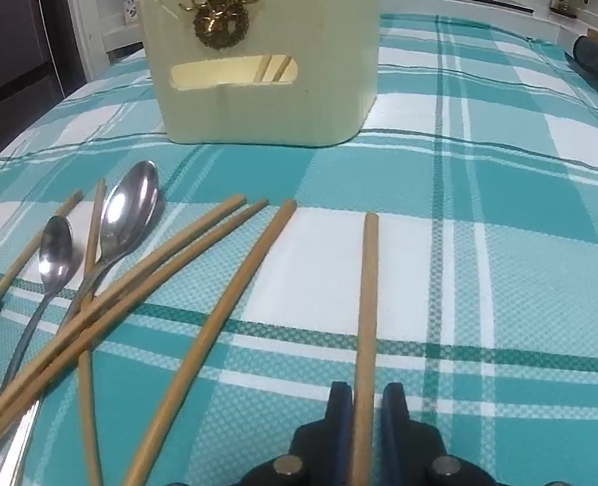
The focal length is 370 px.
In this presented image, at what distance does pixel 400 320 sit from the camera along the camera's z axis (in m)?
0.140

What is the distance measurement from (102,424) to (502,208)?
223 millimetres

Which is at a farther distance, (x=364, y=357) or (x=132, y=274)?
(x=132, y=274)

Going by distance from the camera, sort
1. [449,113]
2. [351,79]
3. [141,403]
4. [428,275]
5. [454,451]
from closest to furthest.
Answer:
1. [454,451]
2. [141,403]
3. [428,275]
4. [351,79]
5. [449,113]

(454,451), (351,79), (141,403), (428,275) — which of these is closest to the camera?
(454,451)

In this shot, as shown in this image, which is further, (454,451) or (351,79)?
(351,79)

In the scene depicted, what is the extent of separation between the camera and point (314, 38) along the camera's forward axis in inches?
7.63

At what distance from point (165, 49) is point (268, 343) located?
212 millimetres

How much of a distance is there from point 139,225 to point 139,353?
78 mm

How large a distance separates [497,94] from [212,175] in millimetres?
278

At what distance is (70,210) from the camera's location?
0.239 m

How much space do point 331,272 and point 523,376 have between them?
9.3cm

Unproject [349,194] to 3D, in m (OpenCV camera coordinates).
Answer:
(0.028, -0.027, 0.204)

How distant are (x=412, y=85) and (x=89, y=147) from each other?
318 millimetres

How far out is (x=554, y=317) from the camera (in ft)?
0.423

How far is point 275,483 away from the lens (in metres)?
0.067

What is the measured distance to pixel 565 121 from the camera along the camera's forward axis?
26.6 centimetres

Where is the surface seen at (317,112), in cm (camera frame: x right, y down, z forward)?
(0.9, -8.4, 22.8)

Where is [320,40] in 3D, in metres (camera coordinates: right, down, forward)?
(0.007, -0.120, 0.194)

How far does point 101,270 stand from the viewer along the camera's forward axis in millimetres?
181

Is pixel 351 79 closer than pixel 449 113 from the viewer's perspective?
Yes

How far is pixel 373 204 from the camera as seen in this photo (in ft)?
0.640

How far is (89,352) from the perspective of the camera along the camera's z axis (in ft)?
0.476
